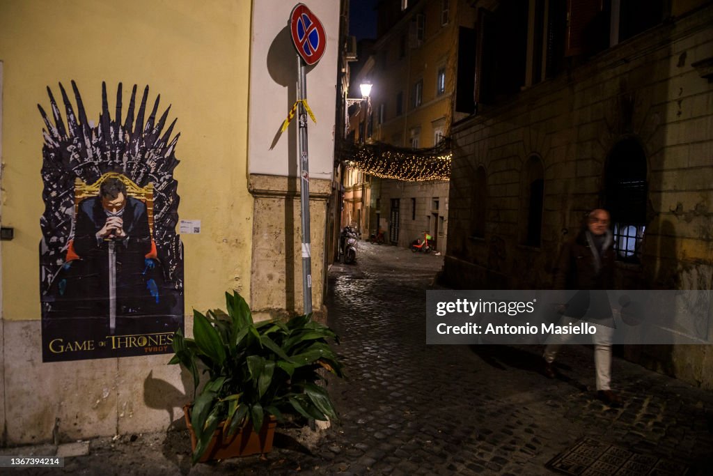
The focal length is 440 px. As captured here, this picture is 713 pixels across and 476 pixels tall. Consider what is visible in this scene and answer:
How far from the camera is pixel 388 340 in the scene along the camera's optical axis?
694cm

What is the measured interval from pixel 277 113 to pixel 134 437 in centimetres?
297

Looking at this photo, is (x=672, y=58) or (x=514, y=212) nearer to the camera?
(x=672, y=58)

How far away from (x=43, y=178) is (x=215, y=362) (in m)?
1.97

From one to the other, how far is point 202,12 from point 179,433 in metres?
3.55

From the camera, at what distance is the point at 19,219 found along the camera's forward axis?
3.42 meters

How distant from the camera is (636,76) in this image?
6719mm

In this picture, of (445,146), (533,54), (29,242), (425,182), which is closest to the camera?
(29,242)

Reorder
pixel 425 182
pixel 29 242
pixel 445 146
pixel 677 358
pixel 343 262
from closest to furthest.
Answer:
pixel 29 242 < pixel 677 358 < pixel 445 146 < pixel 343 262 < pixel 425 182

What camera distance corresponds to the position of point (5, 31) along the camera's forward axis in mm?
3326

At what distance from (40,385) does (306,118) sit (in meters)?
3.02

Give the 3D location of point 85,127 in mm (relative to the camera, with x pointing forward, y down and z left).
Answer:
(3496, -877, 2147)

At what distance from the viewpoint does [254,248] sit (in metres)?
3.94

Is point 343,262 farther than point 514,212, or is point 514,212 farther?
point 343,262

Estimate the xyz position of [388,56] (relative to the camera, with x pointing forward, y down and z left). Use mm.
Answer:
(31406, -12876, -2303)

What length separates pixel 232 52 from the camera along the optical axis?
3.81m

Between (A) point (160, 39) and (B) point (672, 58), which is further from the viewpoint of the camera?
(B) point (672, 58)

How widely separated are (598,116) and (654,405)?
16.4 feet

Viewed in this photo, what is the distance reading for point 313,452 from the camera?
3510 millimetres

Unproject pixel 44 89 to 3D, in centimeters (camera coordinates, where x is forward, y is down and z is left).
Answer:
(341, -114, 241)

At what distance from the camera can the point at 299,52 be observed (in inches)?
143

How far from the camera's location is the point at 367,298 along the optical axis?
10.6 meters

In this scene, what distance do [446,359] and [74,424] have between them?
4380 millimetres
